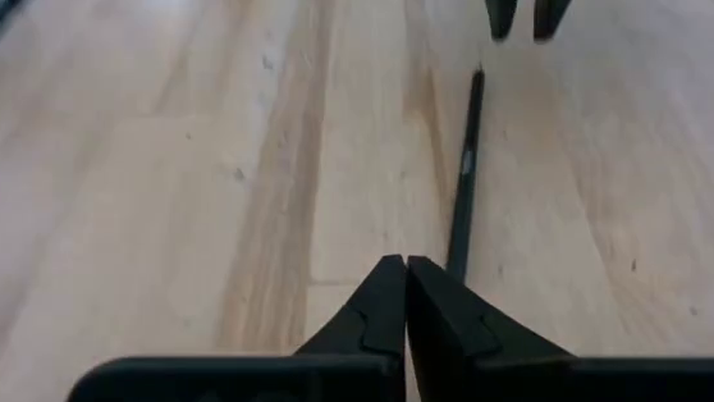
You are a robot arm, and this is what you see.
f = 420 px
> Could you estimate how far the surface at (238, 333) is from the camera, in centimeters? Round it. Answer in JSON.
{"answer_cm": 13}
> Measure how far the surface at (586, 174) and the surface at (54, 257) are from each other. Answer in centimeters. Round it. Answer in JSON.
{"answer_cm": 20}
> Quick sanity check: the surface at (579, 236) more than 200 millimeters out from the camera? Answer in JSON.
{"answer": false}
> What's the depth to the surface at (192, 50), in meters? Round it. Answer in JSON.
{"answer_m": 0.22}
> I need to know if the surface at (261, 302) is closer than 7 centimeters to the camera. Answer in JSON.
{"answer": false}
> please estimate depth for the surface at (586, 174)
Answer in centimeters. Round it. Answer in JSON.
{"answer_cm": 15}
